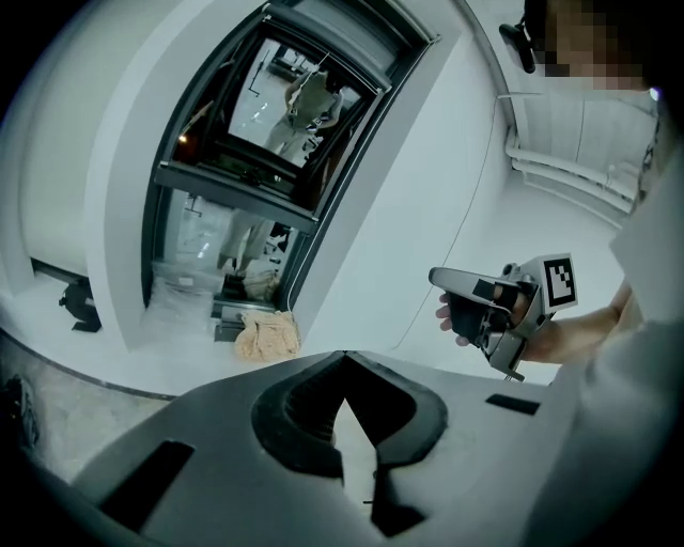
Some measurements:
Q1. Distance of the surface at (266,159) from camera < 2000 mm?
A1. Yes

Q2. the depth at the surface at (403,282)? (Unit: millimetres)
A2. About 878 mm

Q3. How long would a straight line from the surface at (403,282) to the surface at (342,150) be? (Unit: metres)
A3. About 0.763 m

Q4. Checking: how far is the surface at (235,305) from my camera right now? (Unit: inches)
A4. About 32.8 in

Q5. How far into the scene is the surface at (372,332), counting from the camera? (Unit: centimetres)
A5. About 98.3 cm

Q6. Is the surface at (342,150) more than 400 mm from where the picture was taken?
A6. Yes

